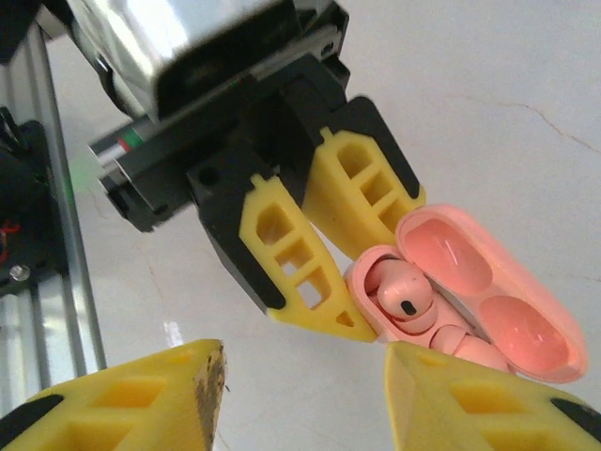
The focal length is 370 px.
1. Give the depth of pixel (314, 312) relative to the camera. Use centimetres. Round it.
11 cm.
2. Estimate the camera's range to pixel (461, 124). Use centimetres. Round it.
32 cm.
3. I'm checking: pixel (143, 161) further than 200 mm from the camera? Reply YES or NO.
NO.
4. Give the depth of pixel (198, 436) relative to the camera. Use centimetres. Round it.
7 cm.
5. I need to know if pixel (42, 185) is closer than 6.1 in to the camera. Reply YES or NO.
NO.
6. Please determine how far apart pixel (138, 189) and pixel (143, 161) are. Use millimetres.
9 mm.
